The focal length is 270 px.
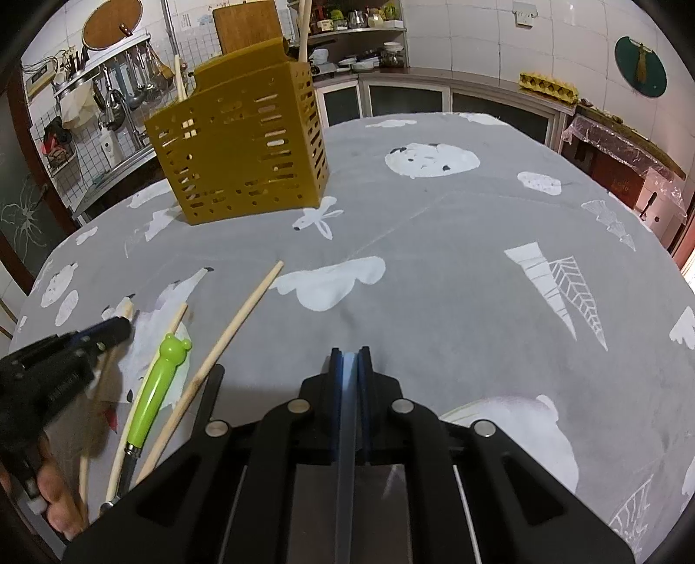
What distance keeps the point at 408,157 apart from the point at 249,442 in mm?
302

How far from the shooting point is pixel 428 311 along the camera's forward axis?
0.147 m

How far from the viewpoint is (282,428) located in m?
0.063

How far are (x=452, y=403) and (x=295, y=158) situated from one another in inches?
8.09

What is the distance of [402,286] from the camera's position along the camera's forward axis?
0.161 m

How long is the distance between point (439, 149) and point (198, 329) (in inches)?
12.55

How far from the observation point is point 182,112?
16.0 cm

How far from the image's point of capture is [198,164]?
7.90 inches

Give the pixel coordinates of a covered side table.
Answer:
(621,143)

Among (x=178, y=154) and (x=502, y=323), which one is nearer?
(x=502, y=323)

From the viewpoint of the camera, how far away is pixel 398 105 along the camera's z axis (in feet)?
3.822

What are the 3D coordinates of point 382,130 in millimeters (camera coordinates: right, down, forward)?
(49, -225, 341)

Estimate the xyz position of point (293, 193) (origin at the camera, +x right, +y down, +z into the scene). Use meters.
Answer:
(-0.049, -0.081, 0.224)

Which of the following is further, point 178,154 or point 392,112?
point 392,112

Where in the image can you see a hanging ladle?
(117, 100)

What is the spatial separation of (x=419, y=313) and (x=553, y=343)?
0.085 metres

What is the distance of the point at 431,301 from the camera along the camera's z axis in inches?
5.95

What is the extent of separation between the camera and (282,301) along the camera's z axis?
0.546ft

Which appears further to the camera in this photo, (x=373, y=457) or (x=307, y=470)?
(x=307, y=470)
